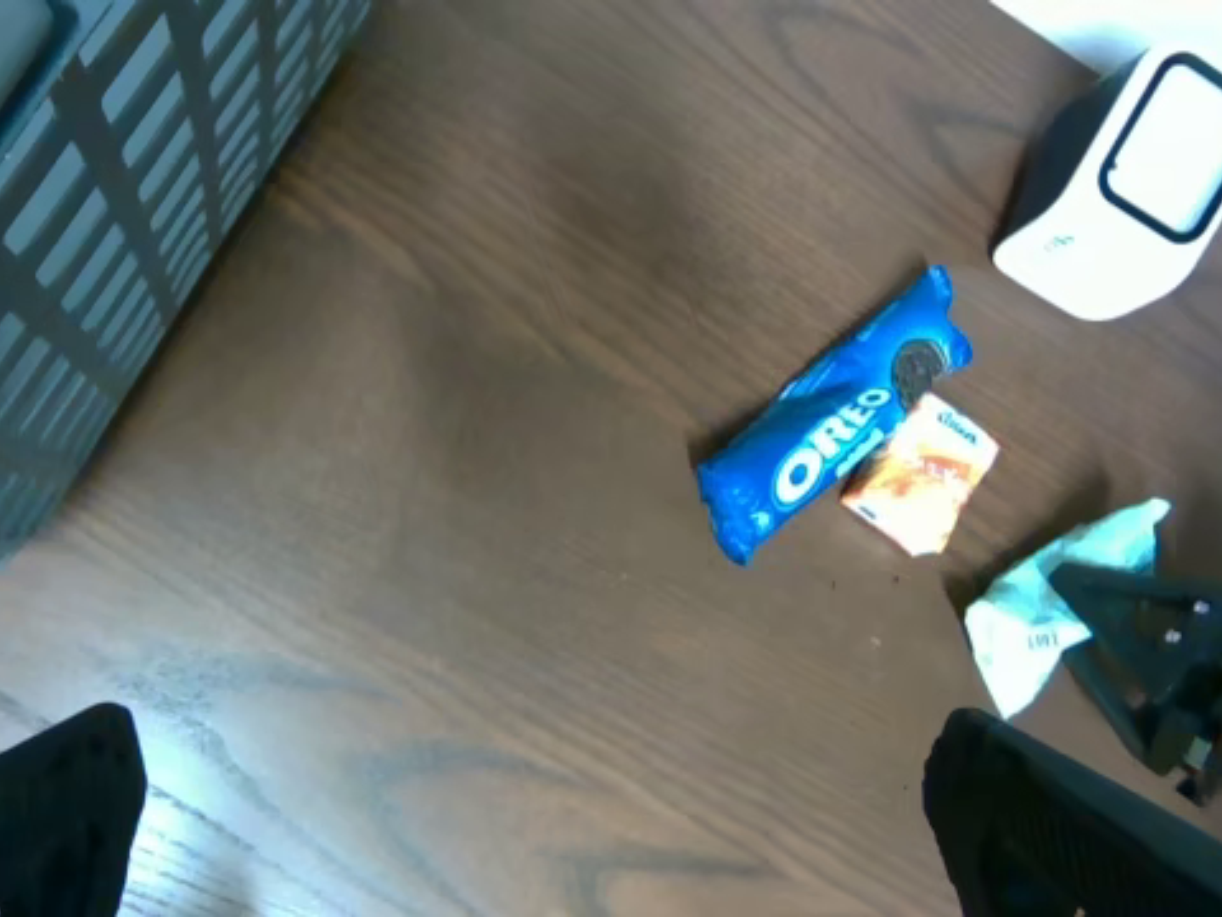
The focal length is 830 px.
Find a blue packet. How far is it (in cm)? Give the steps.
Pixel: (838, 408)
Opposite edges: (803, 375), (870, 451)
Size in pixels = √((870 - 803)² + (451 - 375)²) = 101 px
Physical size ≈ 5.4 cm
Depth = focal length · physical size / size in pixels = 830 · 5.4 / 101 = 44.4 cm
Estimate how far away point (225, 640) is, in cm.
36.6
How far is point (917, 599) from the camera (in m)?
0.45
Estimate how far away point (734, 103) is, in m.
0.46
